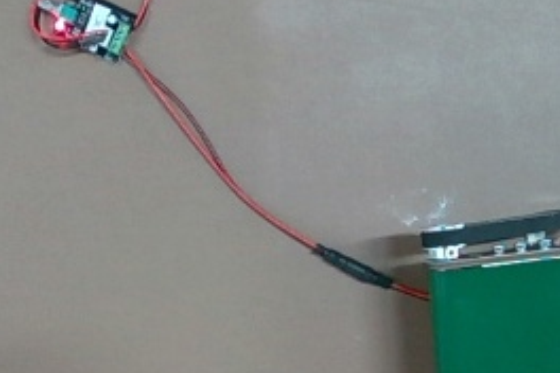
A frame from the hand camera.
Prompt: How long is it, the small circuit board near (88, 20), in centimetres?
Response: Around 5.1 centimetres.

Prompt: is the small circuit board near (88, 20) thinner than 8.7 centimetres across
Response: Yes.

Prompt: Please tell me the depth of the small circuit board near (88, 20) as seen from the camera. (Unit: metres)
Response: Around 0.553 metres.

